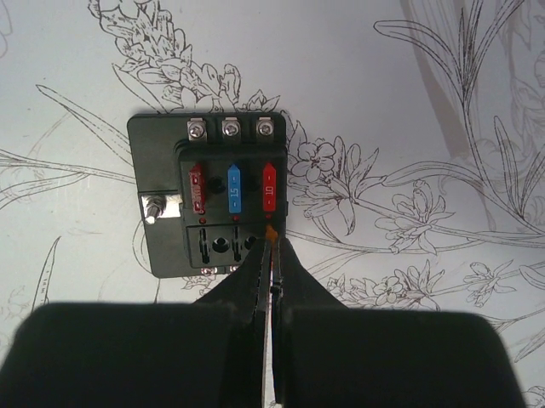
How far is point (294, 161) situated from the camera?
0.17m

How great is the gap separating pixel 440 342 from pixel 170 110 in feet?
0.47

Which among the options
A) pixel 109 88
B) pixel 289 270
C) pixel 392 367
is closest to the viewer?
pixel 392 367

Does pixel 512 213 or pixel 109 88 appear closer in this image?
pixel 109 88

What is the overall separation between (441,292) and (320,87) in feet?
0.51

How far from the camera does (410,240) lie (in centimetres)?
19.7

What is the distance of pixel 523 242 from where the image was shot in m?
0.21

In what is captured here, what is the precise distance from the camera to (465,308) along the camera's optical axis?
0.746 feet

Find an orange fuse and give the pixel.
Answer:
(271, 232)

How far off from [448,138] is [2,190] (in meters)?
0.22

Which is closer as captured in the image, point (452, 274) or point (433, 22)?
point (433, 22)

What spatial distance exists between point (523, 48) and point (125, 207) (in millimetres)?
209

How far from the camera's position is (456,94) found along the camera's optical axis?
6.48 inches

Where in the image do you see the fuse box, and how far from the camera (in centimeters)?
[214, 205], 15.2 centimeters

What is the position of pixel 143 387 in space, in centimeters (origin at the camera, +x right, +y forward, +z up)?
(-1.2, 3.0, -1.6)

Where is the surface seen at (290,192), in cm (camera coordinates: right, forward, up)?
(0.8, 17.4, 0.7)

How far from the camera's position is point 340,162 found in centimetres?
17.1

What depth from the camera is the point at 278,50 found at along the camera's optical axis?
0.15 m

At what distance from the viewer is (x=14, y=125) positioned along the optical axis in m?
0.14
